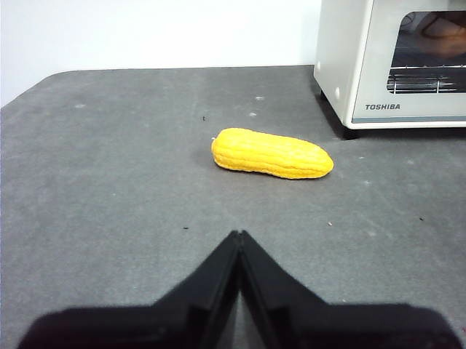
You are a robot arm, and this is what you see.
How long is a straight line from the fingertips to the corn cob? -> I'd put it at 23.7 centimeters.
